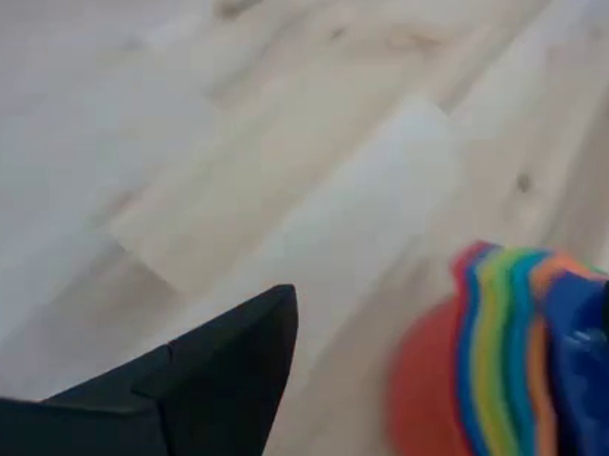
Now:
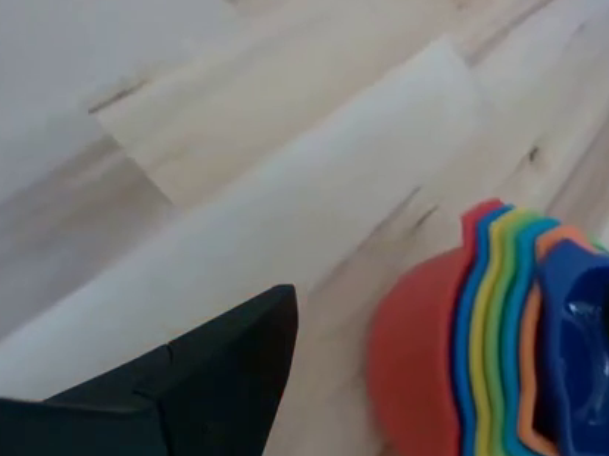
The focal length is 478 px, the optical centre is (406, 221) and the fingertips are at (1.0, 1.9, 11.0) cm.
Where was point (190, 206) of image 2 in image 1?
[198, 294]
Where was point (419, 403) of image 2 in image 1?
[440, 452]
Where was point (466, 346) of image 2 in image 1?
[470, 388]
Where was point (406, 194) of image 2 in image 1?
[403, 245]
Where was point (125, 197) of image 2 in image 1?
[138, 296]
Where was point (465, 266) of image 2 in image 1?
[459, 313]
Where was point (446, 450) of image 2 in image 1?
out of view
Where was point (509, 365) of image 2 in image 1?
[520, 399]
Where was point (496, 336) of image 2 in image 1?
[501, 374]
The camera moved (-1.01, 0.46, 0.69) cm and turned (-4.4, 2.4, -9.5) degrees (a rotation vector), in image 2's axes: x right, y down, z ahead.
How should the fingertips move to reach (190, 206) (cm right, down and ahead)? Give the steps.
Same point in image 1: (198, 294)
Lens distortion: small
With the camera's turn undone = (198, 294) rotated by (4.4, -2.4, 9.5) degrees = (169, 221)
Parallax in x = 169 - 190 = -21 px
Pixels from centre = 169 - 406 = -237 px
Depth = (focal length * move right - pixels from centre * move ahead) / parallax = (478 * (-1.01) - (-237) * 0.69) / (-21) = (-482.78 - (-163.53)) / (-21) = -319.25 / (-21) = 15.2 cm
Right of the camera = (x - centre x) * depth / focal length = (190 - 406) * 15.2 / 478 = -6.9 cm
Down from the camera = (y - centre y) * depth / focal length = (206 - 221) * 15.2 / 478 = -0.5 cm
From the fingertips = (right, down, depth) - fingertips = (-6.9, -0.5, 15.2) - (1.0, 1.9, 11.0) = (-7.9, -2.4, 4.2) cm
Would the fingertips close on that exact spot? no
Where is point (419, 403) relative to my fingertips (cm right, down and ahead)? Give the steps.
Same point in image 1: (440, 452)
Lens distortion: small
With the camera's turn undone = (440, 452) rotated by (4.4, -2.4, 9.5) degrees = (385, 409)
Parallax in x = 385 - 419 = -34 px
Pixels from centre = 385 - 406 = -21 px
Depth = (focal length * move right - pixels from centre * move ahead) / parallax = (478 * (-1.01) - (-21) * 0.69) / (-34) = (-482.78 - (-14.49)) / (-34) = -468.29 / (-34) = 13.8 cm
Right of the camera = (x - centre x) * depth / focal length = (419 - 406) * 13.8 / 478 = 0.4 cm
Down from the camera = (y - centre y) * depth / focal length = (403 - 221) * 13.8 / 478 = 5.3 cm
From the fingertips = (right, down, depth) - fingertips = (0.4, 5.3, 13.8) - (1.0, 1.9, 11.0) = (-0.6, 3.4, 2.8) cm
Would the fingertips close on that exact spot? no
